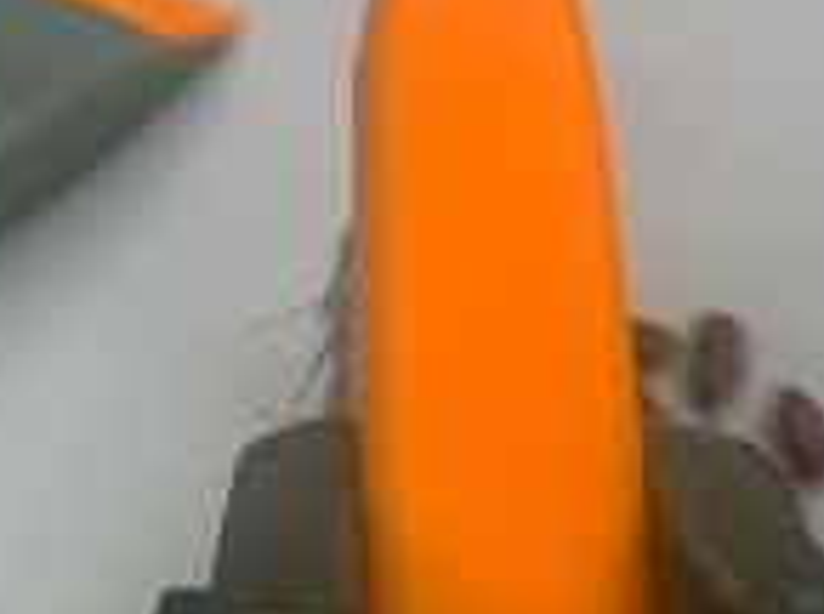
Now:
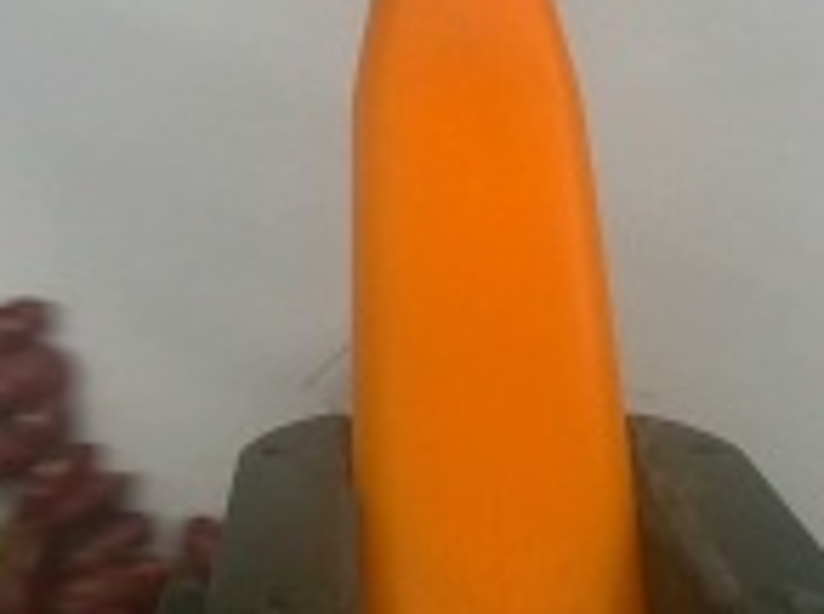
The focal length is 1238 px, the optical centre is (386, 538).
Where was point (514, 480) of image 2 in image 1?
moved
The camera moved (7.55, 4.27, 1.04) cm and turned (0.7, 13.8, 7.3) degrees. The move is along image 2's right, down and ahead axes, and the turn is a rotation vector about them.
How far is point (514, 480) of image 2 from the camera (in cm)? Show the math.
Match in image 1: it moved, so can't triangulate
Estimated depth ≈ 8.6 cm
